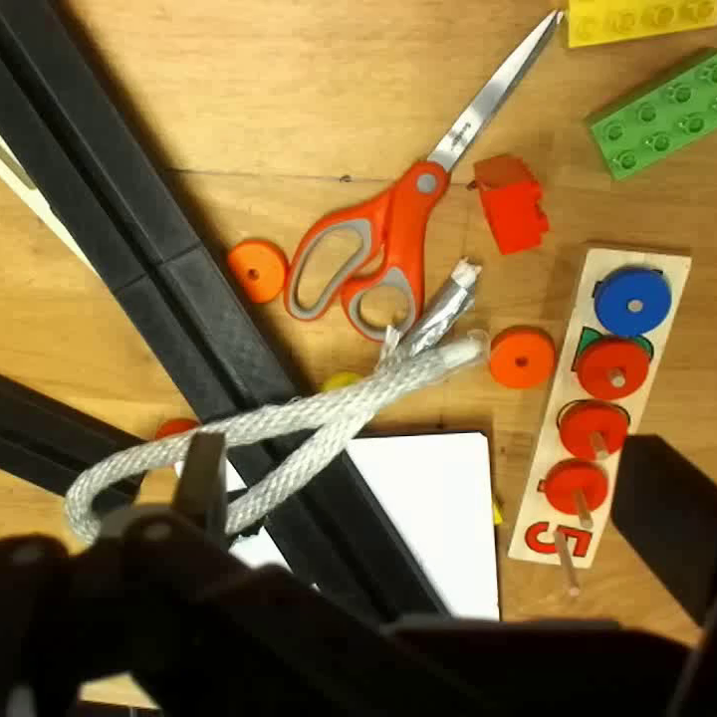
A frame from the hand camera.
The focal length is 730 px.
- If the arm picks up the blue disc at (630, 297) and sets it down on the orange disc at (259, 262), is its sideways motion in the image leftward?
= yes
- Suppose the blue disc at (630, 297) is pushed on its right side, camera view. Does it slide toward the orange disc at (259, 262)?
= yes
